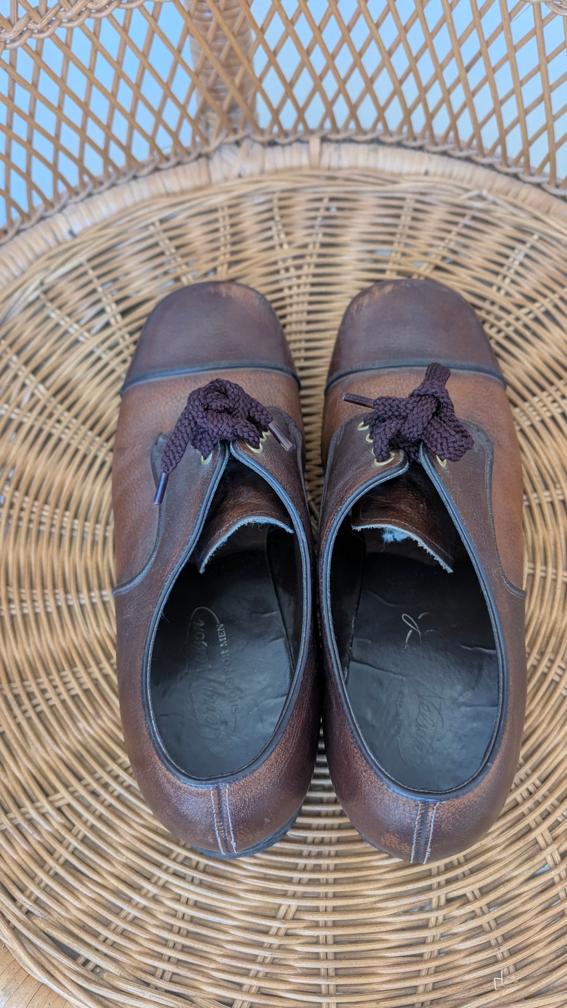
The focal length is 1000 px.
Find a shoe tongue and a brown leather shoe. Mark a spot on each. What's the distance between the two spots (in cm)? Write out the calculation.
Shoe tongue: at (409, 518), depth ≈ 49.1 cm
Brown leather shoe: at (420, 575), depth ≈ 51.9 cm
Gap across the image ≈ 3.1 cm
Depth gap = 51.9 − 49.1 = 2.8 cm
Distance = √(gap across the image² + depth gap²) = √(3.1² + 2.8²) = 4.2 cm
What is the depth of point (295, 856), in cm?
49.9
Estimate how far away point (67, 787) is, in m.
0.514
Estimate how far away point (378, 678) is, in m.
0.492
